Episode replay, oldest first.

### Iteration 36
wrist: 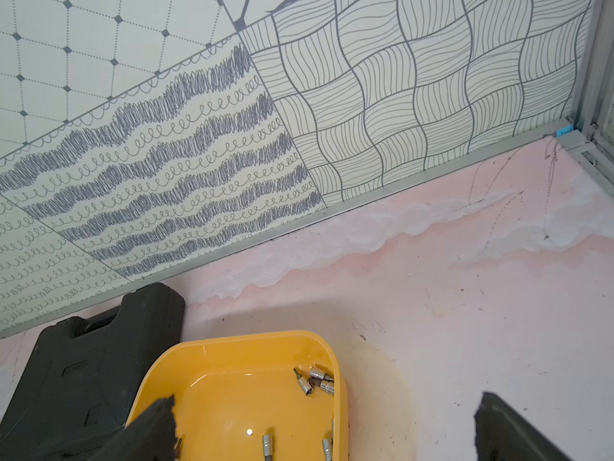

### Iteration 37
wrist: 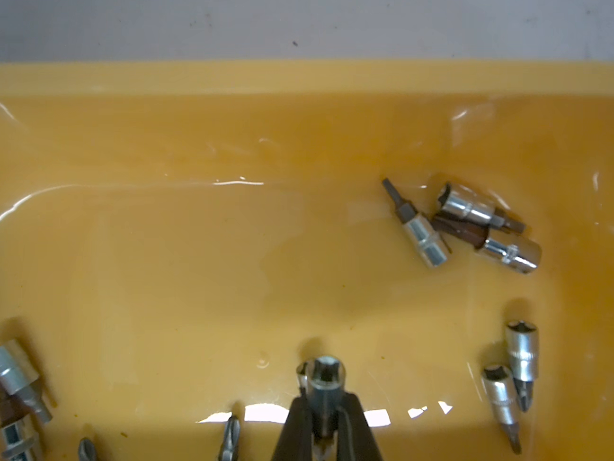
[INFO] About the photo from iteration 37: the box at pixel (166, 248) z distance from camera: 125 millimeters

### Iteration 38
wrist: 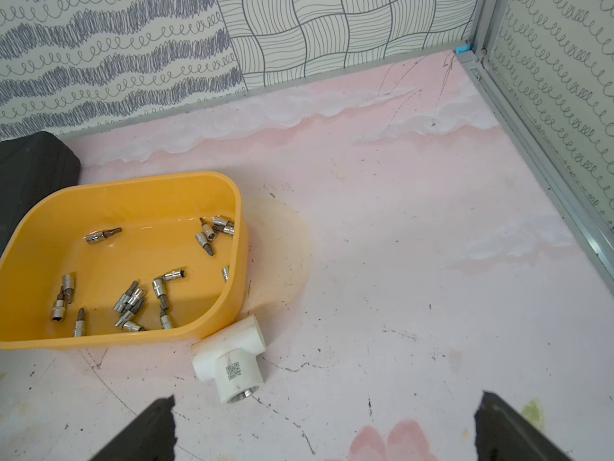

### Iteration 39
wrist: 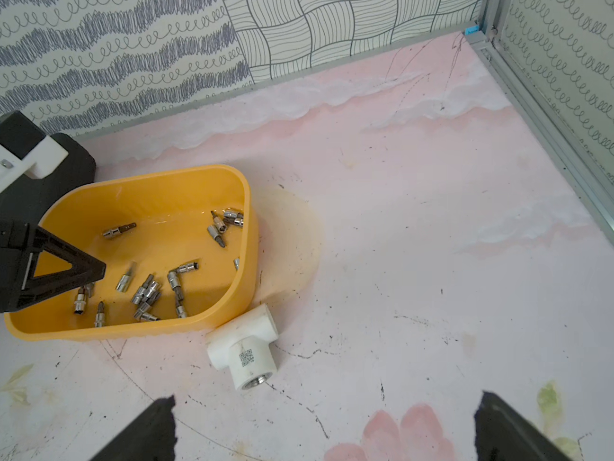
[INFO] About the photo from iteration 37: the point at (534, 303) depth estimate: 116 millimeters
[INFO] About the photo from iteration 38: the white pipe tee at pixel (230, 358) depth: 277 millimeters
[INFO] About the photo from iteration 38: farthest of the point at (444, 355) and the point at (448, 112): The point at (448, 112)
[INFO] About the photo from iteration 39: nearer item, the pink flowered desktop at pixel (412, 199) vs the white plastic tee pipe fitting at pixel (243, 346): The white plastic tee pipe fitting
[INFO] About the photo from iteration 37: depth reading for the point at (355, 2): 118 millimeters
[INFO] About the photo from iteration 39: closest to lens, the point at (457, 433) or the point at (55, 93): The point at (457, 433)
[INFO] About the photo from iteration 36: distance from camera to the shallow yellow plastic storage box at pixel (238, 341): 358 millimeters
